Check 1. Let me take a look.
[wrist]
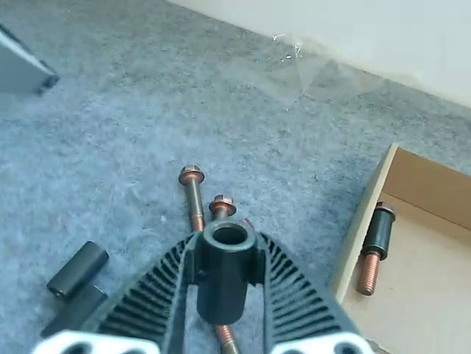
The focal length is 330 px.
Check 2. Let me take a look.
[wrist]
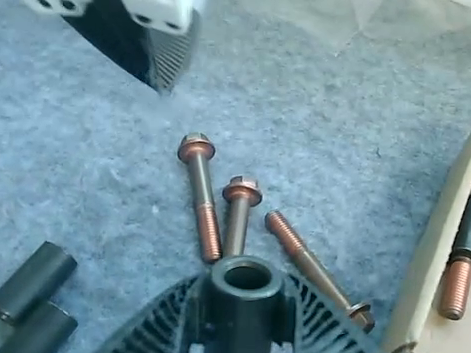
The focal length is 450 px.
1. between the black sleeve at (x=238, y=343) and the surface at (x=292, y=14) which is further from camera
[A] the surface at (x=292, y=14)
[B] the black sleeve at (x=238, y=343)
A
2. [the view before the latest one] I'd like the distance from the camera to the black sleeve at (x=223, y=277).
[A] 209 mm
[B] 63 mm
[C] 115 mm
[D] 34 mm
C
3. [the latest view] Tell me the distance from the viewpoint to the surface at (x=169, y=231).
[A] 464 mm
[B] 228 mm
B
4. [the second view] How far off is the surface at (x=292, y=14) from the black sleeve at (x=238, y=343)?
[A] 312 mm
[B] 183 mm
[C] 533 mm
A
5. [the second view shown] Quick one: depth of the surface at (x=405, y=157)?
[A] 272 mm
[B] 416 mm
A
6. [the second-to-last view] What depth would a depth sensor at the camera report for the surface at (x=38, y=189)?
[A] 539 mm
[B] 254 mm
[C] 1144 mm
B
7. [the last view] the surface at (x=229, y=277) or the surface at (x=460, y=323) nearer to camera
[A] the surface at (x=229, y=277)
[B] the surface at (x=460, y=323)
A
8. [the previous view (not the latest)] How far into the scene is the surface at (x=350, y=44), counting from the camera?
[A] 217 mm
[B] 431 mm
B
